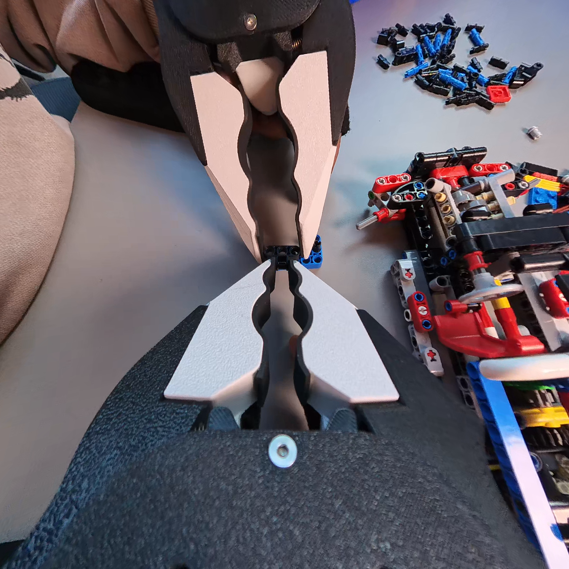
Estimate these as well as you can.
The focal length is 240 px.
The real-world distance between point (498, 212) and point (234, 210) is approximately 0.158 m.
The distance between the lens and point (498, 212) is 0.143 m.
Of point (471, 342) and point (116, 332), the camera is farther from point (116, 332).
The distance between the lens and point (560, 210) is 0.171 m.
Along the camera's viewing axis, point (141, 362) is 0.073 m out.
